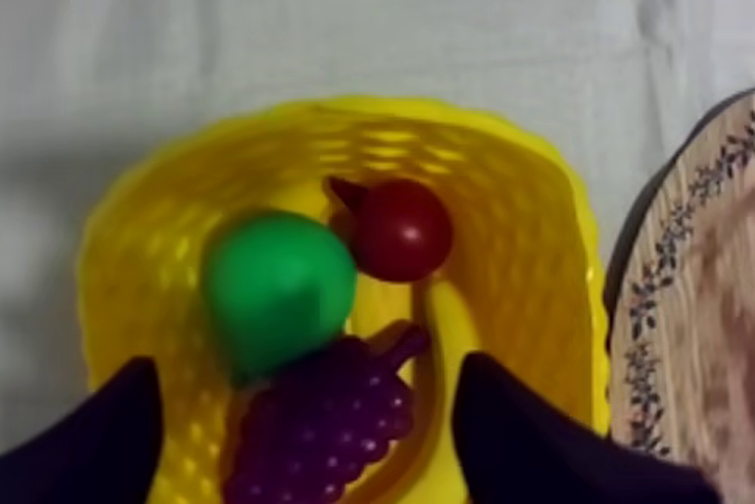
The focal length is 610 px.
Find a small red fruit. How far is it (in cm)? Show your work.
Location: (398, 230)
Endpoints: (389, 281), (391, 180)
Size in pixels = sqrt((391 - 389)**2 + (281 - 180)**2) = 101 px
Actual size ~ 4.8 cm
Distance = focal length * actual size / size in pixels = 610 * 4.8 / 101 = 29.0 cm
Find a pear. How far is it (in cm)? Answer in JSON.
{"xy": [275, 289], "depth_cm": 26.3}
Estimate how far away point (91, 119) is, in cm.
34.5
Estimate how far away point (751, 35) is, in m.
0.280
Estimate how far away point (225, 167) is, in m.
0.246
